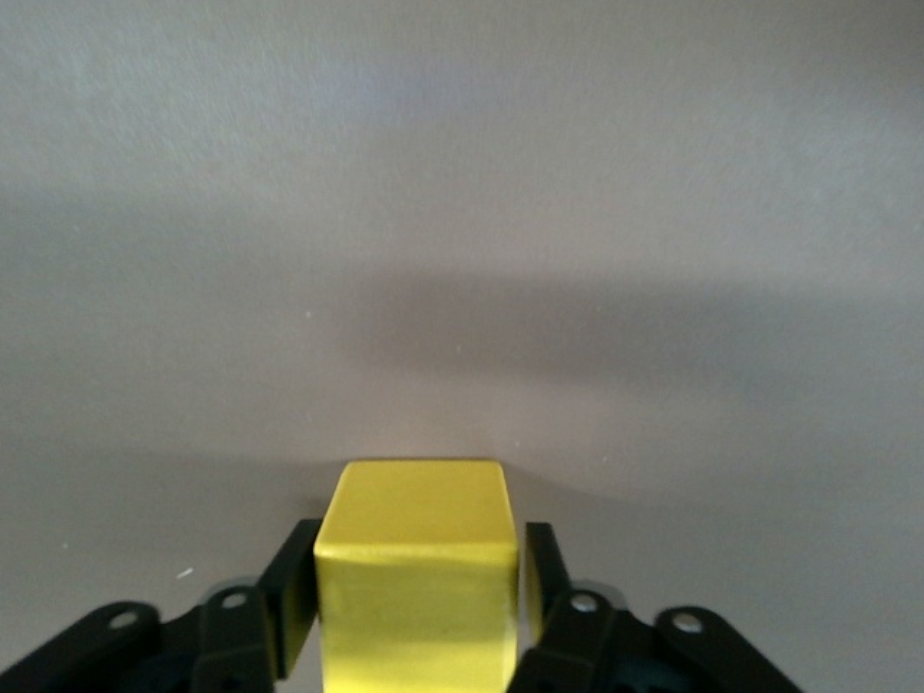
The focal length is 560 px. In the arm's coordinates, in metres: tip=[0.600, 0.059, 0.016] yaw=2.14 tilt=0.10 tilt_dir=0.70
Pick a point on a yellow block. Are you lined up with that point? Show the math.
Yellow block: at (415, 547)
Spot straight below the gripper: (428, 552)
Gap right in the image: about -0.002 m
Gap up in the image: about 0.018 m
Image right, in the arm's axes = (cos(yaw), sin(yaw)) = (cos(2.14), sin(2.14)) = (-0.539, 0.842)
Image up, in the arm's axes = (-sin(yaw), cos(yaw)) = (-0.842, -0.539)
Move = gap right * image right + gap up * image up = -0.002 * (-0.539, 0.842) + 0.018 * (-0.842, -0.539) = (-0.014, -0.011) m
Target = tip + move = (0.600, 0.059) + (-0.014, -0.011) = (0.586, 0.048) m
Distance to move = sqrt((-0.014)^2 + (-0.011)^2) = 0.018 m
Lined up (within 0.02 m)? 0.018 < 0.02, so yes
